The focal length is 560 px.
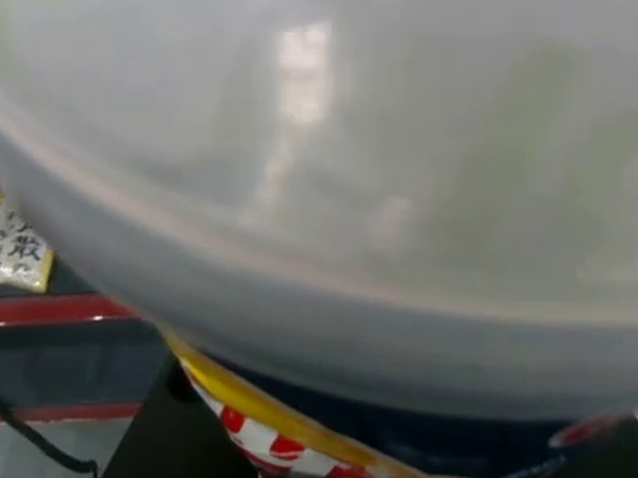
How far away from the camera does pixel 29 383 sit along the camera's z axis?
42.96 inches

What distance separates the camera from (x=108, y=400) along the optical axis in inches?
42.42

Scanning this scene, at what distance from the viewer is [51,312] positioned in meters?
0.769

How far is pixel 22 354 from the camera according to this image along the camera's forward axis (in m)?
1.113

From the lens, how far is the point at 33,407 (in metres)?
1.075

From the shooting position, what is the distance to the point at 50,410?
1083mm

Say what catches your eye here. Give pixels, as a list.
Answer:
- clear lid [368, 172]

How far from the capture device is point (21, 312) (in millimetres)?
768
